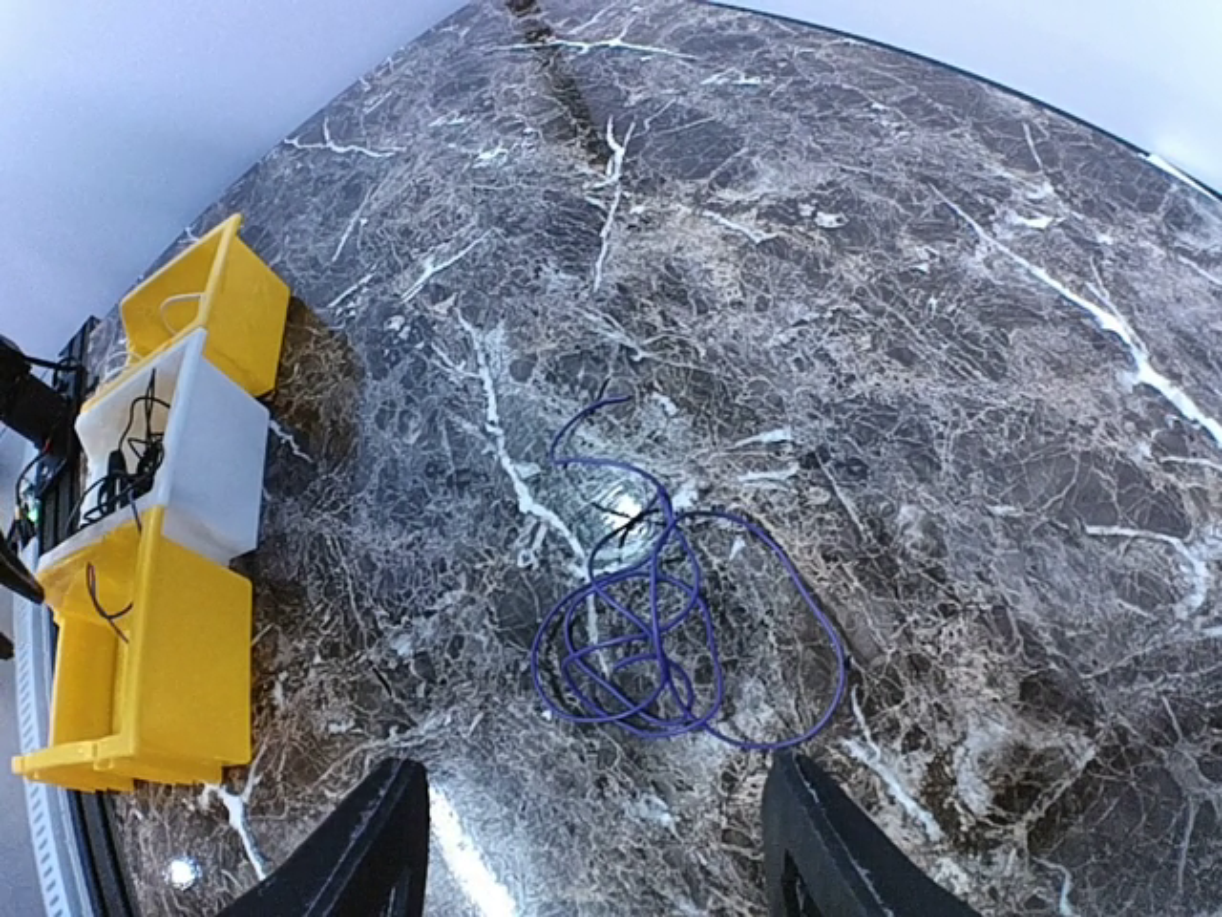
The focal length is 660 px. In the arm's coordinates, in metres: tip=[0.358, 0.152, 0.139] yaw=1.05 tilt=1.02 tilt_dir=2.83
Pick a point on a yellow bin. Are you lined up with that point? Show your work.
Yellow bin: pixel (149, 702)
Where the gripper would land, going straight down: (720, 799)
Offset right in the picture ≈ -0.224 m
Offset up in the picture ≈ 0.023 m
Picture right, in the arm's axes = (cos(yaw), sin(yaw)) = (cos(1.05), sin(1.05)) = (0.498, 0.867)
Picture up, in the arm's axes = (-sin(yaw), cos(yaw)) = (-0.867, 0.498)
Move = offset right × picture right + offset up × picture up = -0.224 × (0.498, 0.867) + 0.023 × (-0.867, 0.498) = (-0.131, -0.183) m
Goal = tip + move = (0.358, 0.152) + (-0.131, -0.183) = (0.227, -0.031) m
Distance to move = √((-0.131)² + (-0.183)²) = 0.225 m
Lined up (within 0.02 m)? 0.225 ≥ 0.02, so no
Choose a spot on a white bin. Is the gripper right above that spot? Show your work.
White bin: pixel (210, 476)
Where the gripper would land, going straight down: (720, 799)
Offset right in the picture ≈ -0.250 m
Offset up in the picture ≈ 0.151 m
Picture right, in the arm's axes = (cos(yaw), sin(yaw)) = (cos(1.05), sin(1.05)) = (0.498, 0.867)
Picture up, in the arm's axes = (-sin(yaw), cos(yaw)) = (-0.867, 0.498)
Move = offset right × picture right + offset up × picture up = -0.250 × (0.498, 0.867) + 0.151 × (-0.867, 0.498) = (-0.255, -0.142) m
Goal = tip + move = (0.358, 0.152) + (-0.255, -0.142) = (0.103, 0.010) m
Distance to move = √((-0.255)² + (-0.142)²) = 0.292 m
Lined up (within 0.02 m)? 0.292 ≥ 0.02, so no
